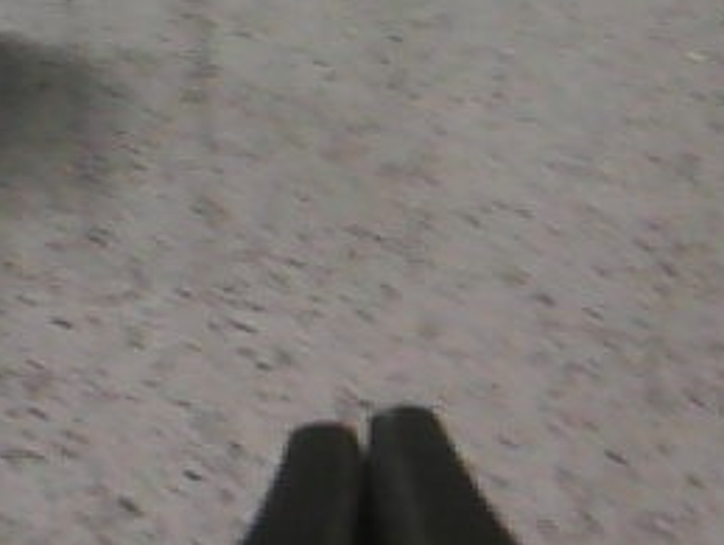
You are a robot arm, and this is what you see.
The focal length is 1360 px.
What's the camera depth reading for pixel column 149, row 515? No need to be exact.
about 23 cm
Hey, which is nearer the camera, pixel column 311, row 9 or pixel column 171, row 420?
pixel column 171, row 420
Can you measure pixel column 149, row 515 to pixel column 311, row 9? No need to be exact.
about 19 cm
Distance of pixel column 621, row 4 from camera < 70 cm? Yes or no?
yes
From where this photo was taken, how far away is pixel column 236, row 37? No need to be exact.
about 37 cm
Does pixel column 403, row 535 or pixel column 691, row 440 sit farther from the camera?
pixel column 691, row 440
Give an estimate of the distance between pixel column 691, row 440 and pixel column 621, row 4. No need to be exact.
about 18 cm
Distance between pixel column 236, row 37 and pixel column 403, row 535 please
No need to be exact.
about 30 cm
